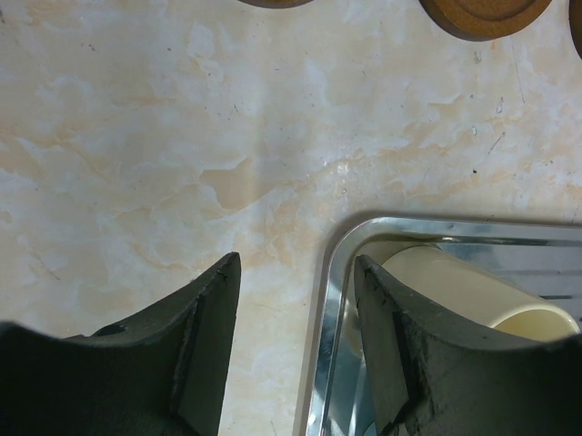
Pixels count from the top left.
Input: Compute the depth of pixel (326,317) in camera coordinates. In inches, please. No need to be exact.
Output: 9 inches or so.
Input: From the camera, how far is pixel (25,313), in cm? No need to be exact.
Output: 20 centimetres.
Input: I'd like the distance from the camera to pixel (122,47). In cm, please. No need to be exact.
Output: I'd estimate 18 centimetres.
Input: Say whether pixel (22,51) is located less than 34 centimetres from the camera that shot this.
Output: yes
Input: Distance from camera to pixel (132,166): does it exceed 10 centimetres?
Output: yes
